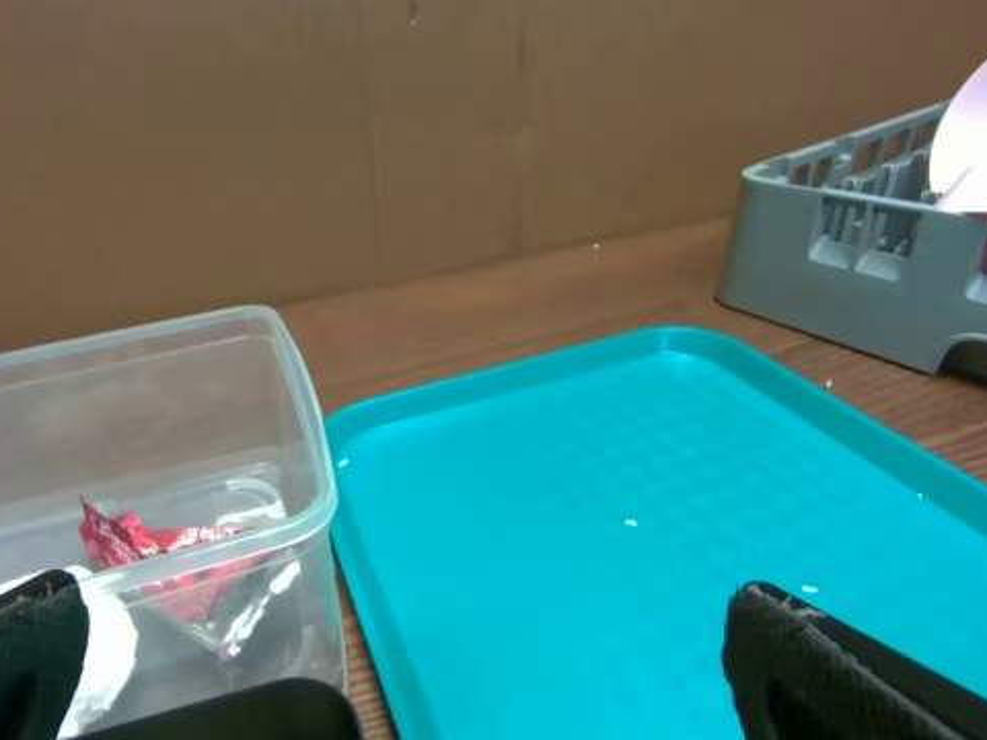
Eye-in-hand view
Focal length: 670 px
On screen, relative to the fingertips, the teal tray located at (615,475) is higher.
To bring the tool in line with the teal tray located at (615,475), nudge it right.
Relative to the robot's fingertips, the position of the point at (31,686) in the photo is lower.
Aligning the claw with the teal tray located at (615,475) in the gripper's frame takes 11.6 centimetres to the right and 14.2 centimetres down.
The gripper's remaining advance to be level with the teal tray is 23.8 centimetres.
